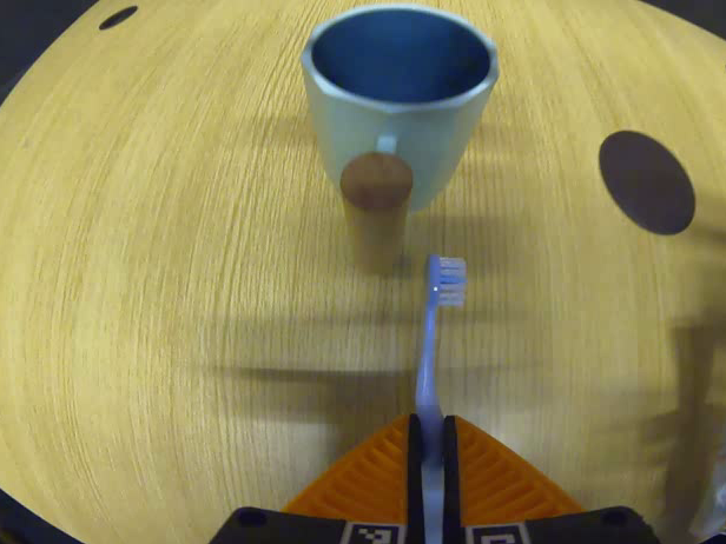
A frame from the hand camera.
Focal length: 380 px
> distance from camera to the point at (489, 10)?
287 mm.
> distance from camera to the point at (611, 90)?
248 mm.
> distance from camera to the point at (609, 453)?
166 mm.
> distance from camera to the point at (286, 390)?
188 mm.
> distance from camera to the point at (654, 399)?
173 mm.
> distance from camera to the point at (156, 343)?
198 mm.
